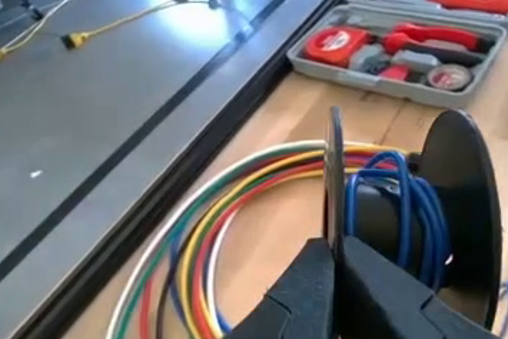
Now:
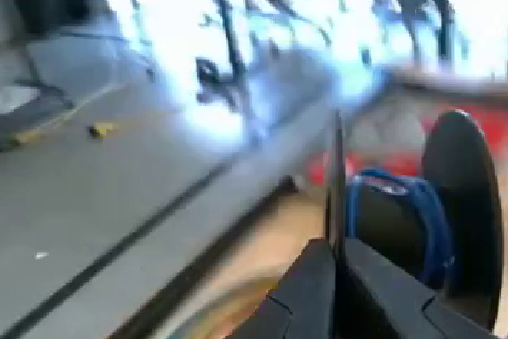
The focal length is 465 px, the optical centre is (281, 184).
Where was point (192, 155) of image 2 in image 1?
[175, 57]
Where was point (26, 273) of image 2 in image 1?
[25, 192]
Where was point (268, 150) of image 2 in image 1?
[254, 44]
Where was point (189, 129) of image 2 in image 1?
[169, 30]
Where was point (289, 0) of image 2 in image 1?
out of view
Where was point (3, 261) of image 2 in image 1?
out of view
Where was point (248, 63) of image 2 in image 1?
out of view
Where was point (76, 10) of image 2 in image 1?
out of view
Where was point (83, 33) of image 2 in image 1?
out of view
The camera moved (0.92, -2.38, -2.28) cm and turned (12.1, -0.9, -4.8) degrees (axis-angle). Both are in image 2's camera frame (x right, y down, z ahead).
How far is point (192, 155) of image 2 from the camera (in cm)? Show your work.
In image 1: (175, 57)
Lens distortion: small
Corrected for the turn = (175, 57) rotated by (-12.1, 0.9, 4.8) degrees = (193, 151)
Disparity in y = 151 − 155 = -4 px, too small to triangulate
Depth ≈ 246.4 cm
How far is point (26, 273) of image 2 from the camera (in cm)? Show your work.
In image 1: (25, 192)
Lens distortion: small
Corrected for the turn = (25, 192) rotated by (-12.1, 0.9, 4.8) degrees = (25, 270)
Disparity in y = 270 − 273 = -3 px, too small to triangulate
Depth ≈ 185.5 cm
